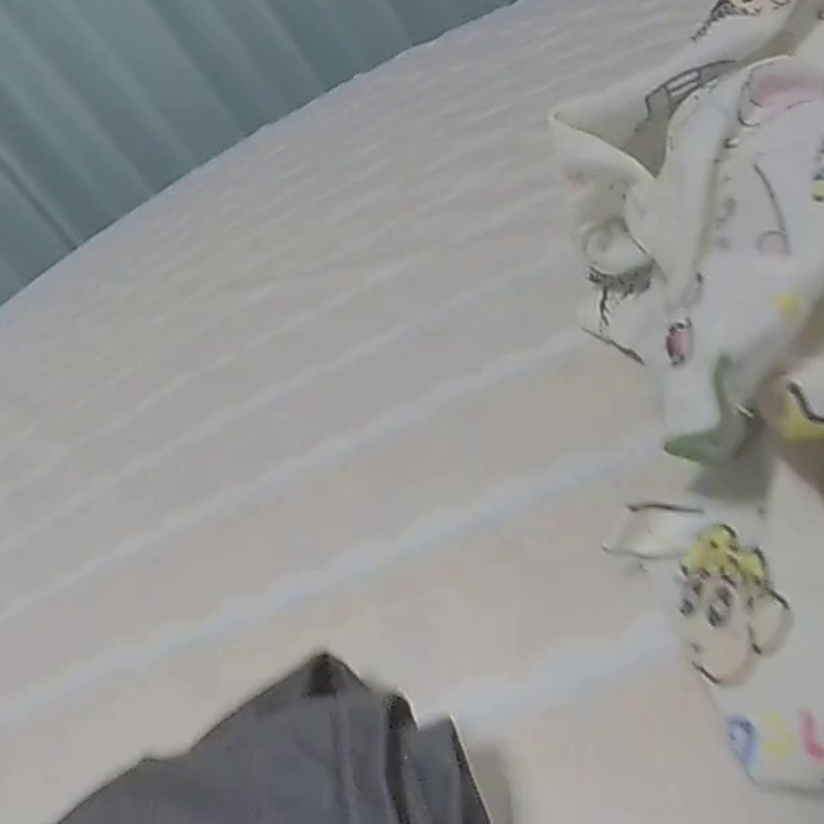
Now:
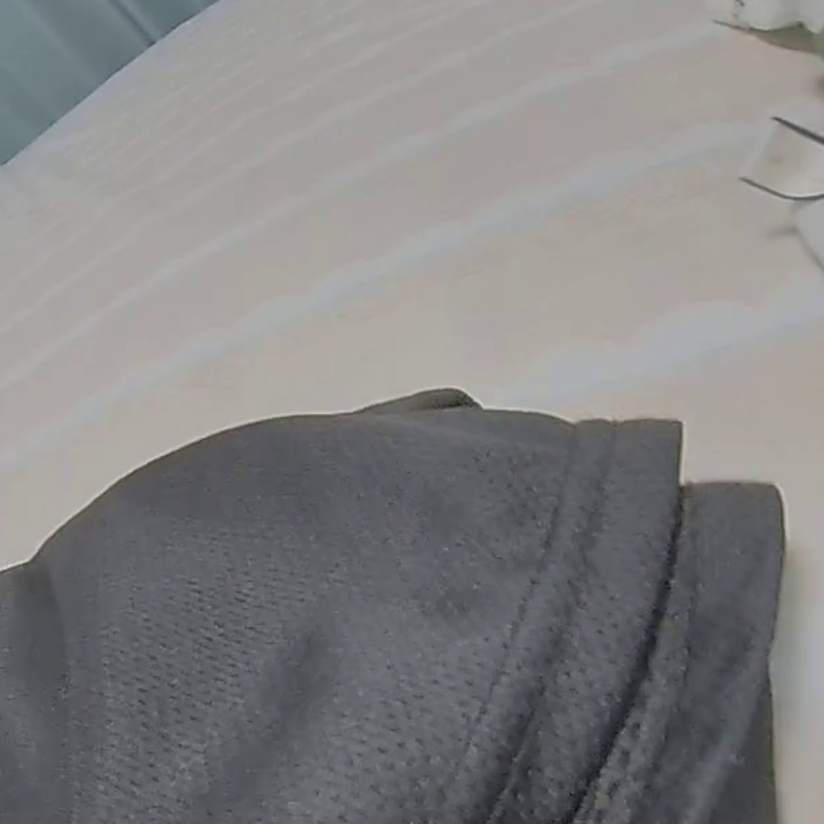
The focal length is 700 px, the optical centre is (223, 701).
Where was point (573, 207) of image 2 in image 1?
[475, 537]
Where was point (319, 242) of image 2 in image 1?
[268, 544]
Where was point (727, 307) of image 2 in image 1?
[594, 642]
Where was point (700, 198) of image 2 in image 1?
[573, 532]
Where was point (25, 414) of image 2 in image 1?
[8, 672]
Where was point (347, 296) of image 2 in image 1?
[298, 606]
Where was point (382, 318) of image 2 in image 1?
[330, 633]
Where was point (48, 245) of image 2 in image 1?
out of view
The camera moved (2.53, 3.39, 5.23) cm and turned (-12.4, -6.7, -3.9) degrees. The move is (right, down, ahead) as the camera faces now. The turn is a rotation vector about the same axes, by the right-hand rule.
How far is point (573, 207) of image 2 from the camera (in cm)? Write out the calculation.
Same point in image 1: (475, 537)
Lens distortion: too large to triangulate
Depth: about 15.0 cm
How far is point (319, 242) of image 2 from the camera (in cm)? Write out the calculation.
Same point in image 1: (268, 544)
Lens distortion: too large to triangulate
Depth: about 21.6 cm
